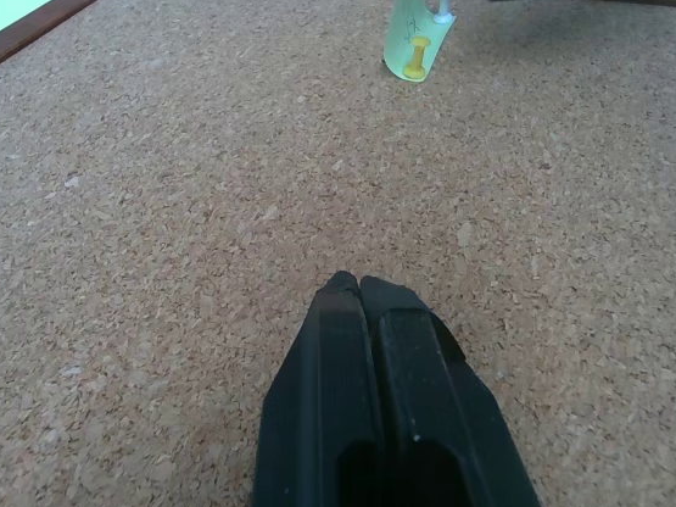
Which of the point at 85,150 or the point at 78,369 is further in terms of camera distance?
the point at 85,150

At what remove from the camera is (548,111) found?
0.151 m

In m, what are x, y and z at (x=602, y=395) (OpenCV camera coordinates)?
(0.051, 0.028, 0.094)

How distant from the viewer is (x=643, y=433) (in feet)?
0.293

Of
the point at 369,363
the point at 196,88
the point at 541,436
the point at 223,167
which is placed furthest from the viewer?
the point at 196,88

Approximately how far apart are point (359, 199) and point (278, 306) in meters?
0.039

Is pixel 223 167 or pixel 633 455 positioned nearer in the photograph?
pixel 633 455

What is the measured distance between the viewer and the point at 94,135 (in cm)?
15.1

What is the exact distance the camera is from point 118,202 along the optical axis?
0.131 m

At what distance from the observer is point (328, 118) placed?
153mm

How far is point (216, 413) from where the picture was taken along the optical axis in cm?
9.3

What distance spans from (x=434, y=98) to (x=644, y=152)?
0.207 ft

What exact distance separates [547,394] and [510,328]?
0.015 metres

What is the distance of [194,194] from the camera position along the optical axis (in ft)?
0.434

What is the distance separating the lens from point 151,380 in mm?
97

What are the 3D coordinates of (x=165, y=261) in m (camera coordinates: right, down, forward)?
(-0.043, 0.002, 0.117)

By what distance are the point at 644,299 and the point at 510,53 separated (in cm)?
10.6

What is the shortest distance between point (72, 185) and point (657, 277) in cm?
15.5

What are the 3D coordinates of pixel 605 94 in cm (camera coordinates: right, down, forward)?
(8.6, -5.1, 15.6)

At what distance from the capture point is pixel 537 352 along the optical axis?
0.100m

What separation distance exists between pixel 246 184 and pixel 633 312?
100 mm

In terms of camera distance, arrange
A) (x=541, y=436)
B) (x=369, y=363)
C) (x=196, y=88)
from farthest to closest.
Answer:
(x=196, y=88) → (x=541, y=436) → (x=369, y=363)

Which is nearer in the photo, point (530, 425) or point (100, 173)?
point (530, 425)
